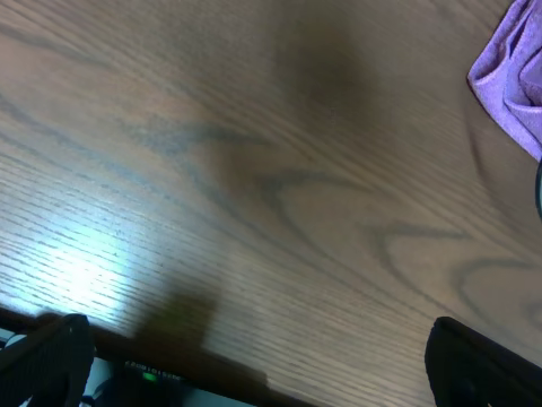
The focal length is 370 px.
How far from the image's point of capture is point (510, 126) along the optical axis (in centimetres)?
36.4

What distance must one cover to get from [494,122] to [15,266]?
1.447 ft

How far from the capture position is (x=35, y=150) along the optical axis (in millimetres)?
267

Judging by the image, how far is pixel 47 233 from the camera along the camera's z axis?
271 millimetres

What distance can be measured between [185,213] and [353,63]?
197 mm

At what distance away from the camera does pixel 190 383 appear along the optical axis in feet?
0.923

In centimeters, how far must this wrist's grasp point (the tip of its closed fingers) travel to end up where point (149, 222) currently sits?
21.6

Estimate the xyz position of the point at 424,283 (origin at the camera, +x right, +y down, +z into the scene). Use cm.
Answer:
(14.4, 7.5, 35.2)

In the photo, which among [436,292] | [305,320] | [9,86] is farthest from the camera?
[436,292]

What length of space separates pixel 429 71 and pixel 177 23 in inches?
9.09

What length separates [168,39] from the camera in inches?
11.38

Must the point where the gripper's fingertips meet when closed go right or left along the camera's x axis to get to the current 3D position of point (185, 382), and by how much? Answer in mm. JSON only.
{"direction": "left", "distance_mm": 61}

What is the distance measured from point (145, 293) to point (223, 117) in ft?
0.513

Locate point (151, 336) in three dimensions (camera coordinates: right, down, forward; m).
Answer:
(-0.097, 0.107, 0.292)

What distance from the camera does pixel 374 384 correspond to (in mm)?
342

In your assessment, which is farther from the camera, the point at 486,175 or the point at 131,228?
the point at 486,175

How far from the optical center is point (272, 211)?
0.314 metres

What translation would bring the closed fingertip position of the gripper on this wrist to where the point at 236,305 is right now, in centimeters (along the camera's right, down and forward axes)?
(-2.4, 5.2, 21.3)

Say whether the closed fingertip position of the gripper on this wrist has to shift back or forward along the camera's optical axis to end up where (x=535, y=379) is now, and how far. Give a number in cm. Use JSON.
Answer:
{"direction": "back", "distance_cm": 3.1}

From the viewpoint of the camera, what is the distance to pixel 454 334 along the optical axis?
85 millimetres

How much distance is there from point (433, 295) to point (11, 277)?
1.187ft

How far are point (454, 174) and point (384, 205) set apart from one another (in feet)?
0.260

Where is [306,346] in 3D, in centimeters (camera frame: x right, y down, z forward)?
(3.1, 12.6, 32.5)

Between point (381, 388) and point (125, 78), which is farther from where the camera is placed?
point (381, 388)

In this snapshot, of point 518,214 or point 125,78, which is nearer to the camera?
point 125,78

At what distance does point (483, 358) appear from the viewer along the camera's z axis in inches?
2.92

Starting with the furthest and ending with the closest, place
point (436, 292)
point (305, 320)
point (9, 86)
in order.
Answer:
point (436, 292) → point (305, 320) → point (9, 86)
